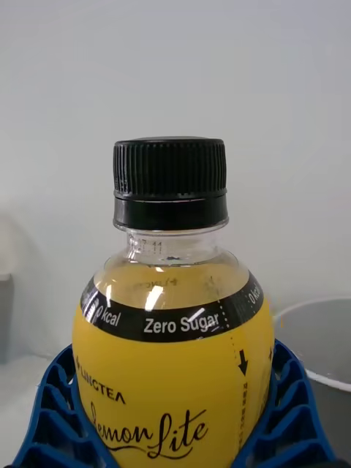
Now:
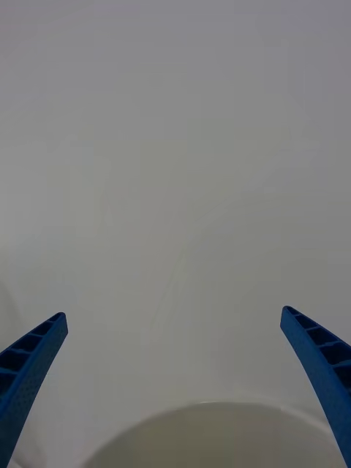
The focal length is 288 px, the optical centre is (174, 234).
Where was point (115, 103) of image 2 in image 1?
[134, 109]
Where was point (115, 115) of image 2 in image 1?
[133, 117]
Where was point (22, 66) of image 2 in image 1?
[56, 64]
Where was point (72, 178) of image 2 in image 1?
[96, 155]
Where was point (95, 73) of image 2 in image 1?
[120, 86]
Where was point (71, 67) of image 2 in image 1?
[101, 77]
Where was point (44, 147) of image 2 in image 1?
[74, 129]
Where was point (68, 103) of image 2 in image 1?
[97, 101]
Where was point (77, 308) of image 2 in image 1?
[96, 244]
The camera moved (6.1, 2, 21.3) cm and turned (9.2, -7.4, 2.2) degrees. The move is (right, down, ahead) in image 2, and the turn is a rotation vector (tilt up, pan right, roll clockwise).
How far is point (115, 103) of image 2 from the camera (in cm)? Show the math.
In image 1: (134, 109)
Lens distortion: small
Without the rotation = (134, 109) rotated by (-9.2, 7.4, -2.2) degrees = (169, 163)
Parallax in y = 163 - 103 = 60 px
Pixels from centre = 163 - 234 = -71 px
Depth = (focal length * move down - pixels from centre * move ahead) / parallax = (288 * 2 - (-71) * 21.3) / 60 = (576 - (-1512.3)) / 60 = 2088.3 / 60 = 34.8 cm
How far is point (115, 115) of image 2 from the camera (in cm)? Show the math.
In image 1: (133, 117)
Lens distortion: small
Without the rotation = (133, 117) rotated by (-9.2, 7.4, -2.2) degrees = (168, 170)
Parallax in y = 170 - 115 = 55 px
Pixels from centre = 170 - 234 = -64 px
Depth = (focal length * move down - pixels from centre * move ahead) / parallax = (288 * 2 - (-64) * 21.3) / 55 = (576 - (-1363.2)) / 55 = 1939.2 / 55 = 35.3 cm
